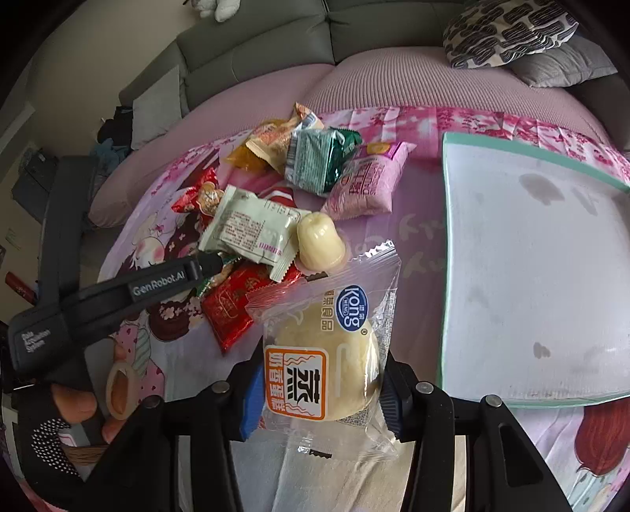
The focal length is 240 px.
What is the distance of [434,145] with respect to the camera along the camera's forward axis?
0.729 ft

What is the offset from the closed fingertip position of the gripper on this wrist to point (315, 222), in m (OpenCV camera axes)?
(-0.004, -0.076, 0.042)

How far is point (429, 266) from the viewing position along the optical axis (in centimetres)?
16.6

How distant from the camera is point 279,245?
187mm

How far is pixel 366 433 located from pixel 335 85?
56.4cm

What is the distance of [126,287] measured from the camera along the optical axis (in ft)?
0.273

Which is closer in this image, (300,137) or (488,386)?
(488,386)

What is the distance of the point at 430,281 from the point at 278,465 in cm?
17.2

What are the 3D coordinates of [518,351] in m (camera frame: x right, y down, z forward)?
(0.131, 0.048, 0.114)

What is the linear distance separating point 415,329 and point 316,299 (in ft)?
0.294

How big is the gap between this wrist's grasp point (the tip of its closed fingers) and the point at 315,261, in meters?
0.073

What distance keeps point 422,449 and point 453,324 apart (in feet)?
0.365

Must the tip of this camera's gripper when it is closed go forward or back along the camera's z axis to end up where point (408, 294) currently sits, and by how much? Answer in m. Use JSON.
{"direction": "forward", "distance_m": 0.033}

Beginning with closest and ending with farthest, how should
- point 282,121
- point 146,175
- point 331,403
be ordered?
1. point 331,403
2. point 282,121
3. point 146,175

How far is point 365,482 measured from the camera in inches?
4.35

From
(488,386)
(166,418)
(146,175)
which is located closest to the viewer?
(166,418)

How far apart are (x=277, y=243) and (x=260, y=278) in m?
0.035

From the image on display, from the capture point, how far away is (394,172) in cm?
18.5

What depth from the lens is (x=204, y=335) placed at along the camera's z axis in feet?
0.667

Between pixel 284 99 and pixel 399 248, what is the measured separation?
0.543 m

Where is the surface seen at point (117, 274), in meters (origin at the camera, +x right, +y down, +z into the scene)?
(-0.345, -0.006, 0.305)

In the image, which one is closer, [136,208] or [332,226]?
[332,226]

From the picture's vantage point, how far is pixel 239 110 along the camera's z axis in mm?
517

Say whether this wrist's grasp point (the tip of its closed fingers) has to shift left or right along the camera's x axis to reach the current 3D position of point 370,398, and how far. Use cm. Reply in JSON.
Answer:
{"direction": "right", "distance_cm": 1.9}

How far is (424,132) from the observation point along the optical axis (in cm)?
23.7

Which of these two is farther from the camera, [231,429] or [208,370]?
[208,370]

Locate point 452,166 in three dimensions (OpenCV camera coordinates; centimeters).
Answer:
(13.3, -11.2, 19.8)
